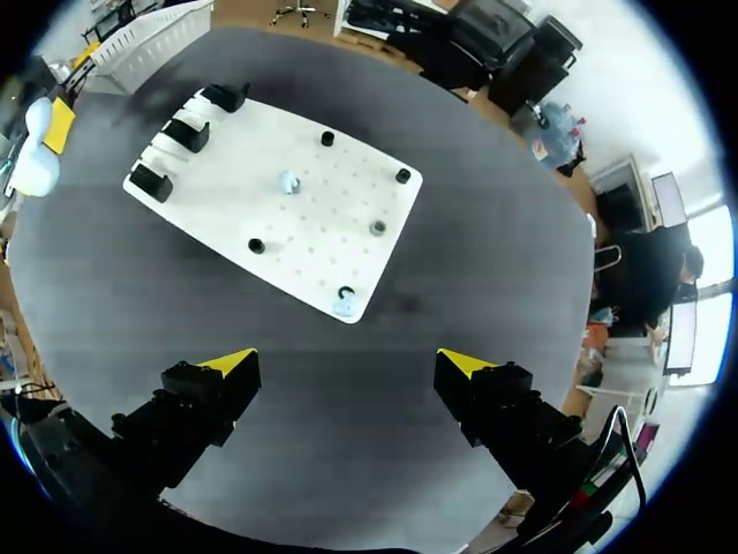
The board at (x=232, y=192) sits 0.191 meters from the camera.
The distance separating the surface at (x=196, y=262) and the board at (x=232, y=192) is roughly 0.070 meters.
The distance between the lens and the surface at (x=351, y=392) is 0.190 meters.
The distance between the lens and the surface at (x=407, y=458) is 0.187 meters.
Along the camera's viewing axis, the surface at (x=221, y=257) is 0.187 meters out.
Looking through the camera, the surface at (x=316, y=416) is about 0.181 meters away.
